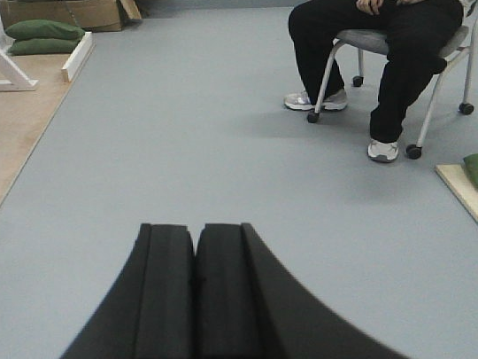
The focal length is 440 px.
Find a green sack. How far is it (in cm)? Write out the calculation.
Location: (34, 28)
Endpoints: (5, 29), (82, 29)
Apparent span = 82 - 5 = 77 px
Real span ≈ 47.5 cm
Distance from the camera = focal length × real span / apparent span = 440 × 47.5 / 77 = 271.4 cm
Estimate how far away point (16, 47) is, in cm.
281.9
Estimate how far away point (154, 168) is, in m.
1.758
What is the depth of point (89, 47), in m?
2.924
